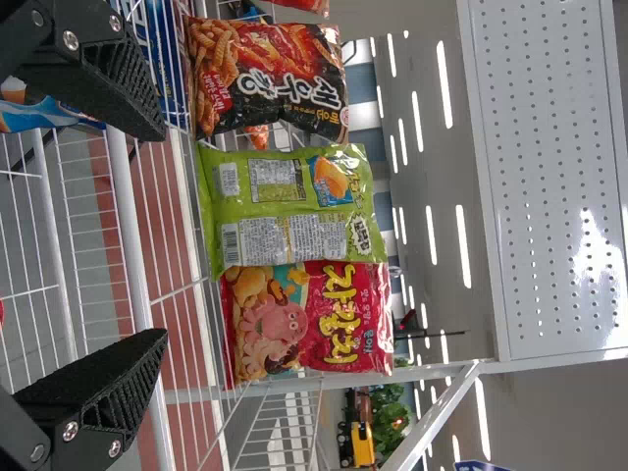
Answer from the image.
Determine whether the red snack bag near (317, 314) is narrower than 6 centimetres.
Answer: No.
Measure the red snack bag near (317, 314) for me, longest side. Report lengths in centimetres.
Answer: Based on the photo, the length of the red snack bag near (317, 314) is estimated at 21.1 centimetres.
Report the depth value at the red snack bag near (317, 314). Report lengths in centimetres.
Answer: The camera sees the red snack bag near (317, 314) at a depth of 47.1 centimetres.
